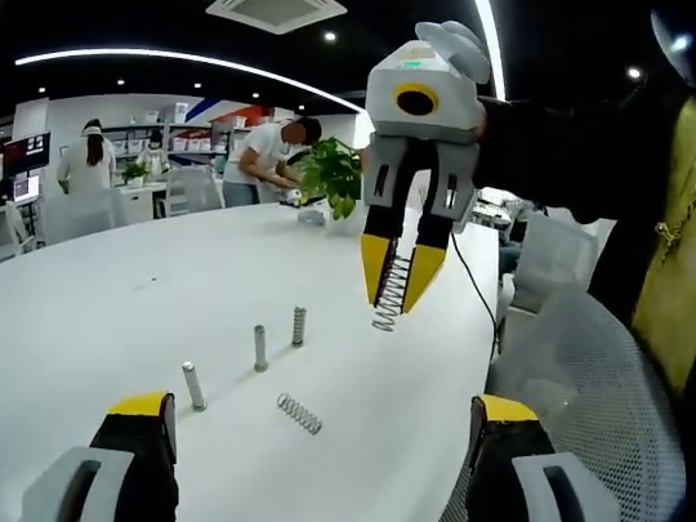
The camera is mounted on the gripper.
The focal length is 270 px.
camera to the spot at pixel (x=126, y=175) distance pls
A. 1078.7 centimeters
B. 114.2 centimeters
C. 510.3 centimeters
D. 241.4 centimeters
D. 241.4 centimeters

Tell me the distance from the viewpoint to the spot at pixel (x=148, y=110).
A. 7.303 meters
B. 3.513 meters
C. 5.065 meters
B. 3.513 meters

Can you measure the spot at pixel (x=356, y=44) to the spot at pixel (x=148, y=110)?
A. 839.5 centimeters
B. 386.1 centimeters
B. 386.1 centimeters

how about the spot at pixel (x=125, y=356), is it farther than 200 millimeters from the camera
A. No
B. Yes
B. Yes

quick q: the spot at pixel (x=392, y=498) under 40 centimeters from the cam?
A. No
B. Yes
B. Yes

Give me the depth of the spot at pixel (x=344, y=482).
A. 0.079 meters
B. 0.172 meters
B. 0.172 meters

